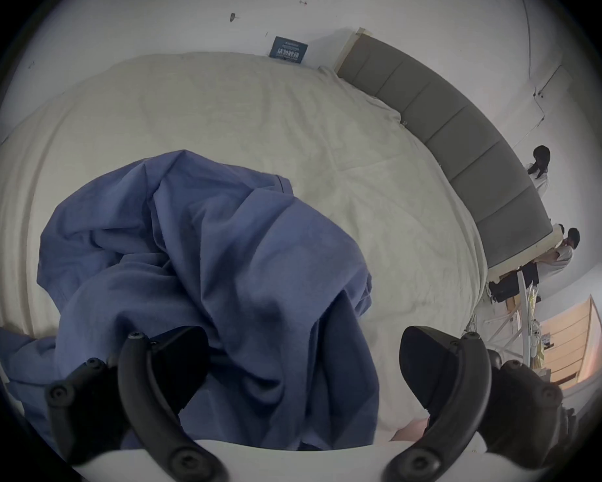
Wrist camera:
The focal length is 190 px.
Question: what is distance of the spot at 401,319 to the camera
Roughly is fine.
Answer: 223 millimetres

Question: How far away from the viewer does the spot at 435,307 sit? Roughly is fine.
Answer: 262 millimetres

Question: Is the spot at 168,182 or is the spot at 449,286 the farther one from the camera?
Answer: the spot at 449,286

